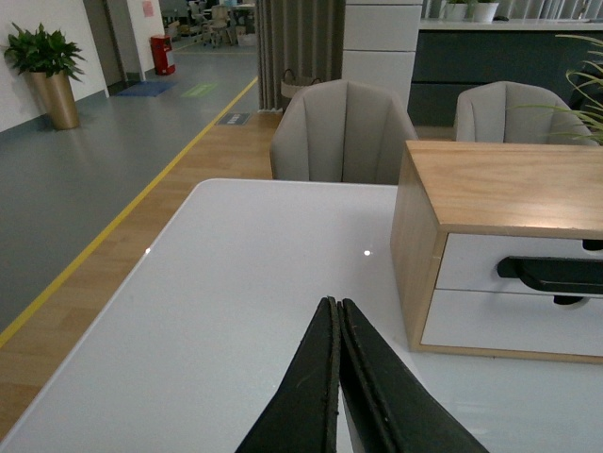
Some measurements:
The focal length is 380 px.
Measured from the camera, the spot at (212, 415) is 0.446 m away.
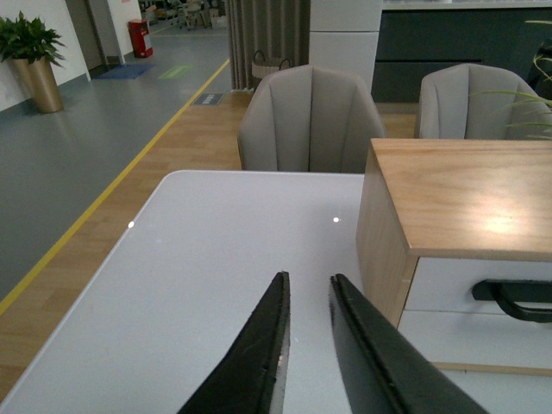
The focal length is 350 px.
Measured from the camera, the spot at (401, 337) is 0.073 m away.
